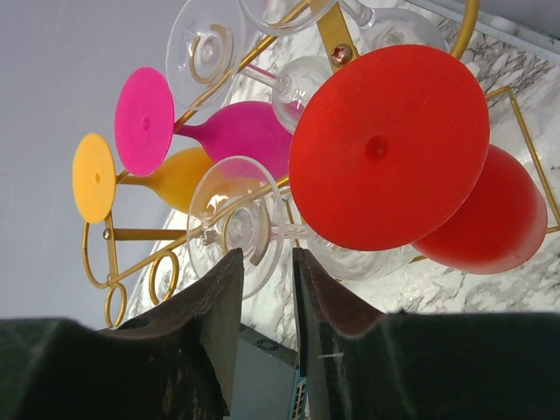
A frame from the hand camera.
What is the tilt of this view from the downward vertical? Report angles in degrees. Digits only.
39
